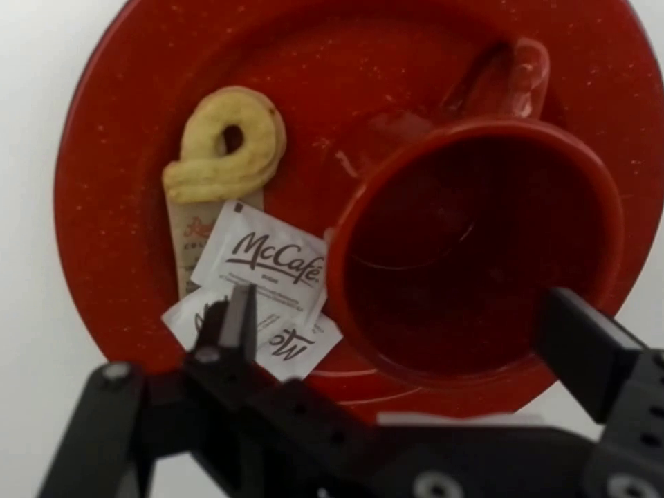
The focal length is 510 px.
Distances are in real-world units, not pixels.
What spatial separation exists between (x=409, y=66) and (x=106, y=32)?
0.12m

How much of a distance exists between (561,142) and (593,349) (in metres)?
0.06

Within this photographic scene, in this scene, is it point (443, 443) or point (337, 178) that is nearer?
point (443, 443)

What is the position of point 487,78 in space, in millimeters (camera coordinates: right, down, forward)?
(65, -72, 218)

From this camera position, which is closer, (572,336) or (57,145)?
(572,336)

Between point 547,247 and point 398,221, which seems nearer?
point 547,247

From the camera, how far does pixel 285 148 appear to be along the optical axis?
0.22 meters

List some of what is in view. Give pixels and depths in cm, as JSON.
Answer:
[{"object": "red plate", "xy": [379, 68], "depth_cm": 21.9}]

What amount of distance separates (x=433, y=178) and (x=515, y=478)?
0.551 ft

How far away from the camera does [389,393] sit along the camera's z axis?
0.892 ft

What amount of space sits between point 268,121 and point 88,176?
0.08 meters

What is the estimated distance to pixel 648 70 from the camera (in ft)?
0.73

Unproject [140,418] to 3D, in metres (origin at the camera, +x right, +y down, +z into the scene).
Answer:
(-0.037, 0.033, 0.095)

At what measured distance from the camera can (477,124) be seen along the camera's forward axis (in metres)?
0.15

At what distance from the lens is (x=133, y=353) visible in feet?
0.78

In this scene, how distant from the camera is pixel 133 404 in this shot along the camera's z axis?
96 millimetres

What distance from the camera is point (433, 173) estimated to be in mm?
237

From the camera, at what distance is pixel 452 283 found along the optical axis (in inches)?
9.05
